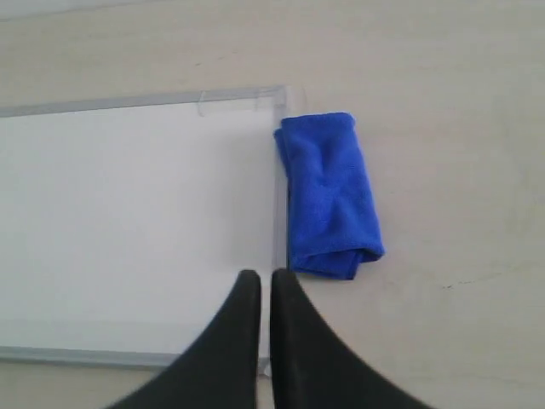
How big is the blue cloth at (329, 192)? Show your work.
Real span ≈ 15.6 cm
Edges: (321, 114), (339, 279)
Span in the image = √((339 − 321)² + (279 − 114)²) = 166 px
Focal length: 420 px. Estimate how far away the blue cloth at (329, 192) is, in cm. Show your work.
Depth = focal length × real span / span in the image = 420 × 15.6 / 166 = 39.5 cm
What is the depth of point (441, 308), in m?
0.352
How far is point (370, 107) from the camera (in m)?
0.450
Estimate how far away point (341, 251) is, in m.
0.360
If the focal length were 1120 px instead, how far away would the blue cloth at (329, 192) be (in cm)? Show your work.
Depth = focal length × real span / span in the image = 1120 × 15.6 / 166 = 105.3 cm
